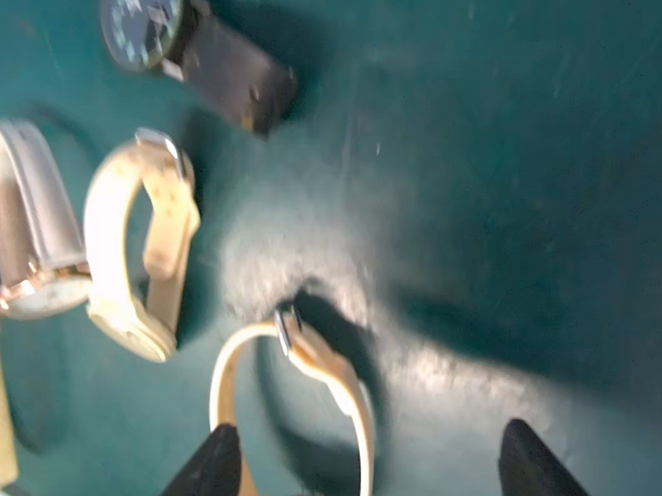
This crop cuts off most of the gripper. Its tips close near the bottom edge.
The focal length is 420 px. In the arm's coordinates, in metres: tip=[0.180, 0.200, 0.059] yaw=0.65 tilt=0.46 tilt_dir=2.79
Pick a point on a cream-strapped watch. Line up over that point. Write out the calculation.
Cream-strapped watch: pixel (145, 162)
Where the gripper would land: (399, 364)
Offset right in the picture ≈ -0.079 m
Offset up in the picture ≈ 0.064 m
Picture right, in the arm's axes = (cos(yaw), sin(yaw)) = (cos(0.65), sin(0.65)) = (0.796, 0.605)
Picture up, in the arm's axes = (-sin(yaw), cos(yaw)) = (-0.605, 0.796)
Move = offset right × picture right + offset up × picture up = -0.079 × (0.796, 0.605) + 0.064 × (-0.605, 0.796) = (-0.102, 0.003) m
New position = tip + move = (0.180, 0.200) + (-0.102, 0.003) = (0.078, 0.203) m
Length of the move = √((-0.102)² + 0.003²) = 0.102 m
Lined up already (within 0.02 m)? 0.102 ≥ 0.02, so no
